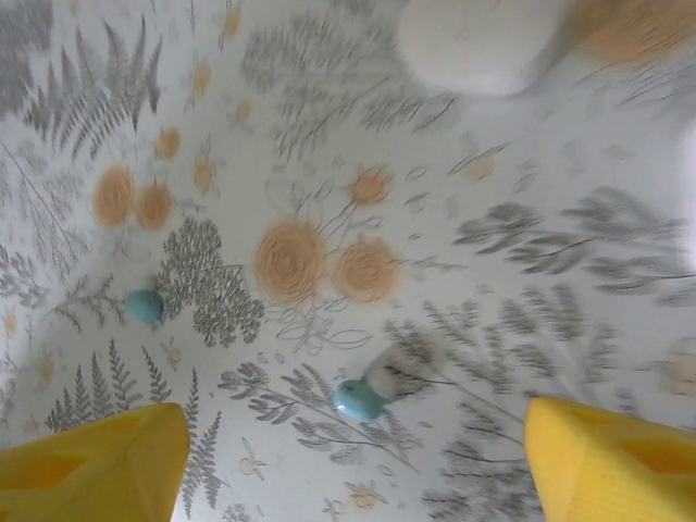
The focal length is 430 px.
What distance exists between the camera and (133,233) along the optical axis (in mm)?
264

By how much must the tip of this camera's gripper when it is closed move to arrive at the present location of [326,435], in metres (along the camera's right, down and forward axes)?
(-0.012, 0.044, 0.100)

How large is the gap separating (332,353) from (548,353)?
0.298 ft

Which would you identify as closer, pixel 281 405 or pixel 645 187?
pixel 645 187

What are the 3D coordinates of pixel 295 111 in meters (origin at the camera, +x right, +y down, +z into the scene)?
(-0.028, -0.076, 0.216)

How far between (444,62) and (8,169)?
0.361 meters

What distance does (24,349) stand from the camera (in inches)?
12.13

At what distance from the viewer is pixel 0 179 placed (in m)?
0.343

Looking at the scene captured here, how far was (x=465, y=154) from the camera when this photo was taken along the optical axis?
17.5 centimetres

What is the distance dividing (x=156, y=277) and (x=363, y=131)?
0.151 metres

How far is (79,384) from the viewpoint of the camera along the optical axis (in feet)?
0.907

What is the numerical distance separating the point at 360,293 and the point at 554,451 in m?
0.117

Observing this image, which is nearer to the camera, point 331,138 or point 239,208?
point 331,138

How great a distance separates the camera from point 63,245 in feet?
0.975

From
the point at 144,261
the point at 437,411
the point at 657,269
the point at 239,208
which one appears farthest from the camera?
the point at 144,261

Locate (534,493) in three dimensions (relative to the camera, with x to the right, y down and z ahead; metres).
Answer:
(0.067, 0.085, 0.154)

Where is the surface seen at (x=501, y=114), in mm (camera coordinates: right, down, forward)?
(61, -59, 170)

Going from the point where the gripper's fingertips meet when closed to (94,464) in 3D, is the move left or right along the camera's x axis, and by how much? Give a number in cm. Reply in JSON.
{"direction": "left", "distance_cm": 4.2}

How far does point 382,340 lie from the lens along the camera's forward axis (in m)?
0.185

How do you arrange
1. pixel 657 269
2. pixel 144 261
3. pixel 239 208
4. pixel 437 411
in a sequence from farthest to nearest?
pixel 144 261 → pixel 239 208 → pixel 437 411 → pixel 657 269

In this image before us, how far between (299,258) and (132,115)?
16.4cm

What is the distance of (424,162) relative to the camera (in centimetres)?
18.3

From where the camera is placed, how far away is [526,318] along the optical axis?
160 millimetres

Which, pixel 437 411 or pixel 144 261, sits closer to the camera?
pixel 437 411

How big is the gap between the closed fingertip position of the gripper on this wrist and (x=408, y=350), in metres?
0.089

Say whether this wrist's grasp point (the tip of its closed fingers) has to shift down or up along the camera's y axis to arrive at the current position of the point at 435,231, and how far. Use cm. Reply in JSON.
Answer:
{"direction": "up", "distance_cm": 4.8}

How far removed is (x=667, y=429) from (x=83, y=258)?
0.320 metres
